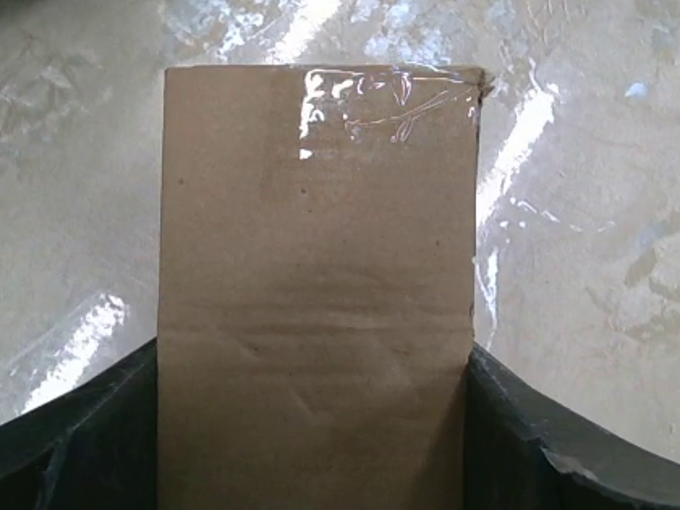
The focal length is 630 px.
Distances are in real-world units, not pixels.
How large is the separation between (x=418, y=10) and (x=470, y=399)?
0.174 metres

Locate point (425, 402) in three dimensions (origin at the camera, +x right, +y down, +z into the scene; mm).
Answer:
(17, 29, 125)

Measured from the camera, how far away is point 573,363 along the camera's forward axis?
25.4 cm

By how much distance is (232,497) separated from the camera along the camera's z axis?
0.122 meters

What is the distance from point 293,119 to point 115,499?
0.248 feet

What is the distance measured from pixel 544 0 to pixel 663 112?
69 mm

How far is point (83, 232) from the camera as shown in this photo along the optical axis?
22.5cm

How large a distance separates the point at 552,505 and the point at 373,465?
54 millimetres

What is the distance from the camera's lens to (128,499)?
10.7cm

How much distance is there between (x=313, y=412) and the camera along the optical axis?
4.85 inches

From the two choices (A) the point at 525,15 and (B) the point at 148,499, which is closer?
(B) the point at 148,499

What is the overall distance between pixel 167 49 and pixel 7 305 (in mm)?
107

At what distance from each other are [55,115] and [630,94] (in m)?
0.225

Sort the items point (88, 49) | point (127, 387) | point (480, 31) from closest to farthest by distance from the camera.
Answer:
1. point (127, 387)
2. point (88, 49)
3. point (480, 31)

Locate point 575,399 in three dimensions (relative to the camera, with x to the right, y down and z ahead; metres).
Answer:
(0.095, 0.058, 0.254)

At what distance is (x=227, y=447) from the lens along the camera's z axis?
4.80 inches

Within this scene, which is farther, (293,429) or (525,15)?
(525,15)

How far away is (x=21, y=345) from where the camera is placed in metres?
0.222

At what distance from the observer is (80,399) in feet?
0.335

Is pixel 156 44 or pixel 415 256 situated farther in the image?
pixel 156 44

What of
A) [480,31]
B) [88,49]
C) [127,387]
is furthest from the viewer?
[480,31]

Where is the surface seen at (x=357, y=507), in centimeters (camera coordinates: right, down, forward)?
(0.3, 4.9, 12.3)

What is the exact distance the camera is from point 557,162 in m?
0.253
